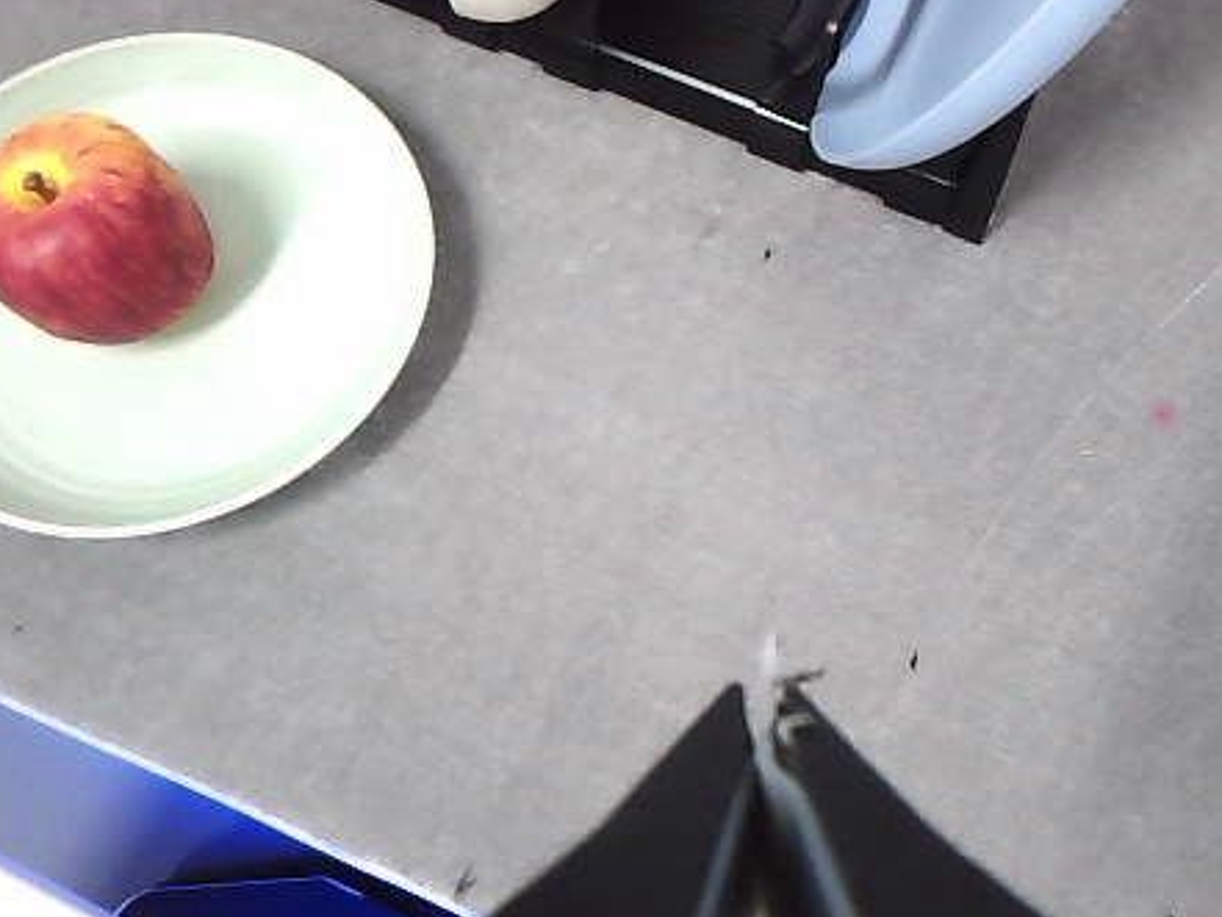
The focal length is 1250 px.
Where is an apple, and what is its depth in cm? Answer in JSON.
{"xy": [87, 228], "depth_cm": 39.8}
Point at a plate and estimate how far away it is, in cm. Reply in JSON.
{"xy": [275, 344], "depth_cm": 45.5}
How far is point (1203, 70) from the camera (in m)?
0.51
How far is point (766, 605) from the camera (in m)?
0.43
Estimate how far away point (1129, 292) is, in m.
0.48
